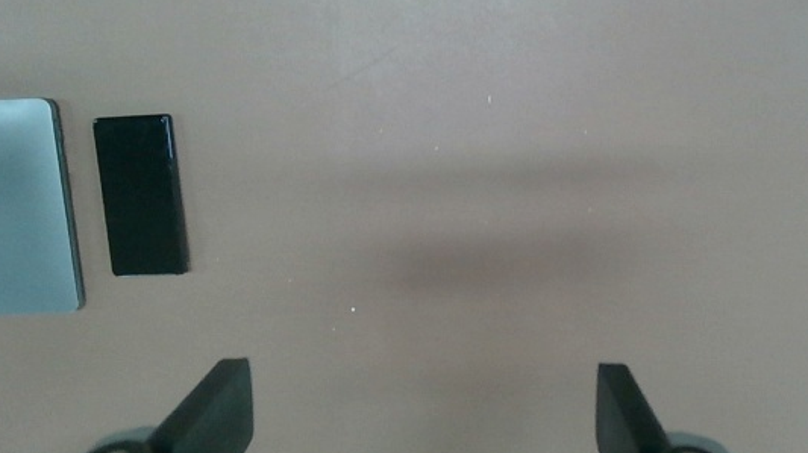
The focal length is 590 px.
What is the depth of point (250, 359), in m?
0.595
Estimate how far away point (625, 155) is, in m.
0.570
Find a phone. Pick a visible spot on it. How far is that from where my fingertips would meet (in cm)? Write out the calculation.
Where the fingertips would meet: pixel (430, 376), depth ≈ 16.4 cm
Phone: pixel (140, 193), depth ≈ 55.9 cm
Forward = object depth - fingertip depth = 55.9 - 16.4 = 39.5 cm
Right of the fingertips ≈ -30.5 cm
Down from the fingertips ≈ -3.1 cm
Distance = √(forward² + right² + down²) = √(39.5² + (-30.5)² + (-3.1)²) = 50.0 cm
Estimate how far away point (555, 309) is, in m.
0.592
